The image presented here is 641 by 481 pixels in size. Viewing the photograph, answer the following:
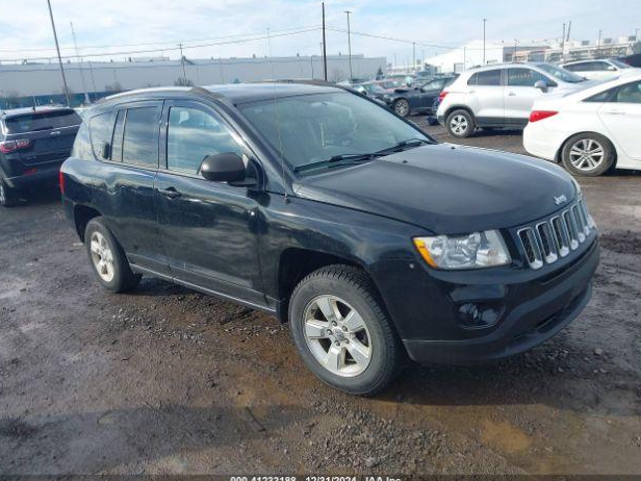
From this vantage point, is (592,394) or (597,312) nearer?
(592,394)

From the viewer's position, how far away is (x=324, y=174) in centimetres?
345

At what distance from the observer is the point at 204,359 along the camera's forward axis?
3955mm

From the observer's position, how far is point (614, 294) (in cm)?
439

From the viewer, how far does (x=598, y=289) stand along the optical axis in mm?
4494

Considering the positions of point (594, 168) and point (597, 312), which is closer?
point (597, 312)

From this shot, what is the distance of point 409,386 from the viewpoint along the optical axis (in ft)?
11.1

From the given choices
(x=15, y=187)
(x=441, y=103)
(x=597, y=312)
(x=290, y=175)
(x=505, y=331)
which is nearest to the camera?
(x=505, y=331)

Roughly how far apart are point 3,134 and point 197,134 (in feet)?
25.4

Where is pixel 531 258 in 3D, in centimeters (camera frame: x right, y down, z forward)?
(113, 10, 290)

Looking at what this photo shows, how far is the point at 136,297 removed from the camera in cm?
526

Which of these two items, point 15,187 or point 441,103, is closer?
point 15,187

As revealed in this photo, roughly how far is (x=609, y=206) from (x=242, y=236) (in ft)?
17.4

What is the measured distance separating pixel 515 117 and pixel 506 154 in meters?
9.58

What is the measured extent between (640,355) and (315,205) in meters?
2.33

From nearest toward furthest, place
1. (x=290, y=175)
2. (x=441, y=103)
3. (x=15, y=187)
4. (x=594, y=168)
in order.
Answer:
1. (x=290, y=175)
2. (x=594, y=168)
3. (x=15, y=187)
4. (x=441, y=103)

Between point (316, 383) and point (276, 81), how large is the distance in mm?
2644

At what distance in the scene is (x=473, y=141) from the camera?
43.0ft

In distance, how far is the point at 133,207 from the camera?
4456mm

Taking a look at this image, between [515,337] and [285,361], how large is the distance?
1.63 meters

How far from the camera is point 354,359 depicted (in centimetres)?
329

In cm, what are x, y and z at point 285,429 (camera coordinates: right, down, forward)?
(-20, 108, 309)

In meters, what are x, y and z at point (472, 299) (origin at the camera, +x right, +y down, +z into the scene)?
(0.78, 0.30, 2.76)
